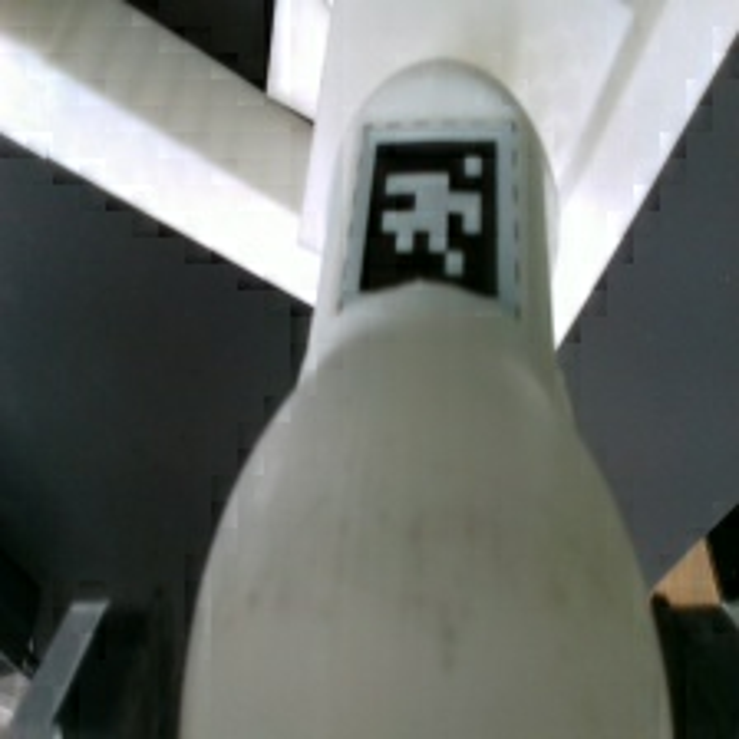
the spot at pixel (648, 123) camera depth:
143 millimeters
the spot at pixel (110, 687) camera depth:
85 millimeters
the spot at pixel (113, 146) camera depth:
159 millimeters
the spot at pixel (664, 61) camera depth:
135 millimeters
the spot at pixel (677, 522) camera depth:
274 millimeters
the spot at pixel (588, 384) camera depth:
233 millimeters
